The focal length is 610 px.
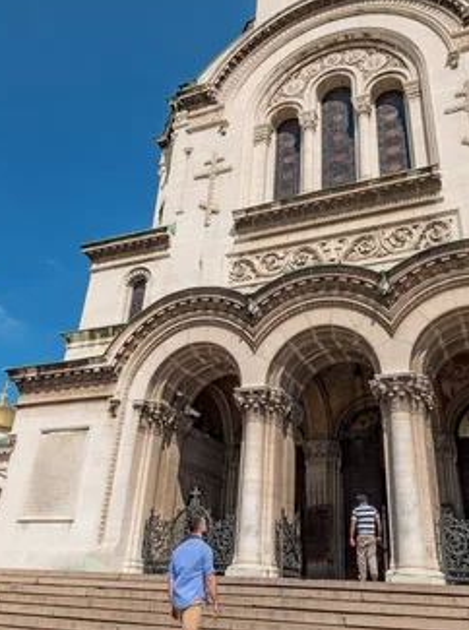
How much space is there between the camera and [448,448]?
16.2 metres

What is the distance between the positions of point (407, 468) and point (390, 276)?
4004mm

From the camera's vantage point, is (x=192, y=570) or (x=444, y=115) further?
(x=444, y=115)

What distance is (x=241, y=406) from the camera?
14.9 meters

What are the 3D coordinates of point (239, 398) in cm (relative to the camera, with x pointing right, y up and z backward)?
(13, -188, -1478)

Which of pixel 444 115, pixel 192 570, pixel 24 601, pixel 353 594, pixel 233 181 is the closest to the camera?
pixel 192 570

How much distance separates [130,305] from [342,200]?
7.52 m

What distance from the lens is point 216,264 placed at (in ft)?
59.0

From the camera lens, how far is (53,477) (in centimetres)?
1716

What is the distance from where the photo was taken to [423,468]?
12.8m

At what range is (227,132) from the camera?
2024 centimetres

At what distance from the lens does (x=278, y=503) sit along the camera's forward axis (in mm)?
14403

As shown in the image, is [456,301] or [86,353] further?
[86,353]

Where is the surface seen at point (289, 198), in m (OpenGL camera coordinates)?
(1.59, 3.36, -17.12)

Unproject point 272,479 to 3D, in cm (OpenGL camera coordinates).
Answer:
(87, -362, -1445)

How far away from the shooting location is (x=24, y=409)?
18.2 meters

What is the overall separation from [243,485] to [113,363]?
4.92 meters

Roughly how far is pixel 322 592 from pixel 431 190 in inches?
380

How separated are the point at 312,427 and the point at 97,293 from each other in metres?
7.99

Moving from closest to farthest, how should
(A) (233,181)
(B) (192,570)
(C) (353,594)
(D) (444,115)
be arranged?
(B) (192,570) → (C) (353,594) → (D) (444,115) → (A) (233,181)

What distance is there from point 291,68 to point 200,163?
4676 millimetres

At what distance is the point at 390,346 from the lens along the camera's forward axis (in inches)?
529
